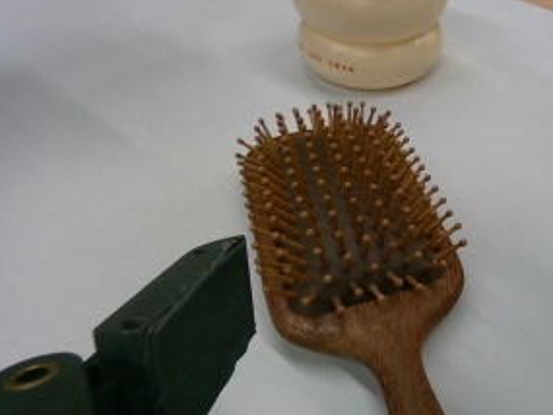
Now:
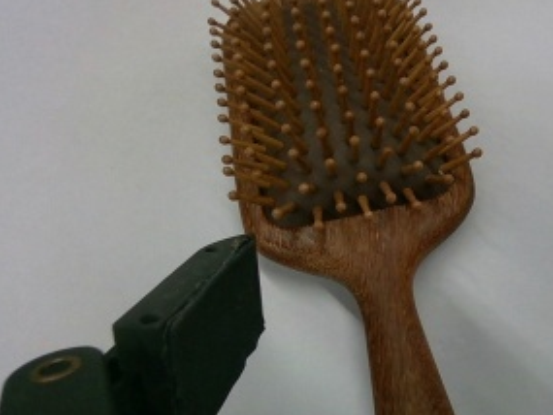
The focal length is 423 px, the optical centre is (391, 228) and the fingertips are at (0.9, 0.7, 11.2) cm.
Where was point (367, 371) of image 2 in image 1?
out of view
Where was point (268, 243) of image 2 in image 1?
[295, 330]
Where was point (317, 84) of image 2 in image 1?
[331, 197]
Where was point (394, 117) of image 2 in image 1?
[393, 220]
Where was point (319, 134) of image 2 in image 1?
[337, 235]
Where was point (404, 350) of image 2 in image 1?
[422, 412]
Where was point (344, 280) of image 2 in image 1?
[363, 357]
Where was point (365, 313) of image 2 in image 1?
[383, 384]
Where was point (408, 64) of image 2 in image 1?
[400, 179]
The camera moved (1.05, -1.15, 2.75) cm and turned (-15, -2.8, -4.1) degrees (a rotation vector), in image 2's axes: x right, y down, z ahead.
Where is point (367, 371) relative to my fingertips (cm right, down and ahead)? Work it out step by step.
In image 1: out of view, so can't triangulate
Depth by eye ≈ 13.5 cm
Right of the camera = (x - centre x) · depth / focal length = (367 - 391) · 13.5 / 423 = -0.8 cm
Down from the camera = (y - centre y) · depth / focal length = (371 - 228) · 13.5 / 423 = 4.6 cm
From the fingertips = (right, down, depth) - fingertips = (-0.8, 4.6, 13.5) - (0.9, 0.7, 11.2) = (-1.7, 3.9, 2.3) cm
Would closing now pinch that exact spot? no
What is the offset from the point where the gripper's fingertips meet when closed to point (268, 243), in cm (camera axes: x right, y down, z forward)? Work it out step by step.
In image 1: (295, 330)
Lens distortion: small
Without the rotation = (295, 330) rotated by (15, 2.8, 4.1) degrees = (316, 211)
Shift in x = 316 - 268 = 48 px
Pixels from centre = 316 - 391 = -75 px
Depth = (focal length · move right - pixels from centre · move ahead) / shift = (423 · 1.05 - (-75) · 2.75) / 48 = (444.15 - (-206.25)) / 48 = 650.4 / 48 = 13.5 cm
Right of the camera = (x - centre x) · depth / focal length = (268 - 391) · 13.5 / 423 = -3.9 cm
Down from the camera = (y - centre y) · depth / focal length = (243 - 228) · 13.5 / 423 = 0.5 cm
From the fingertips = (right, down, depth) - fingertips = (-3.9, 0.5, 13.5) - (0.9, 0.7, 11.2) = (-4.8, -0.2, 2.3) cm
Would closing now pinch that exact spot? no
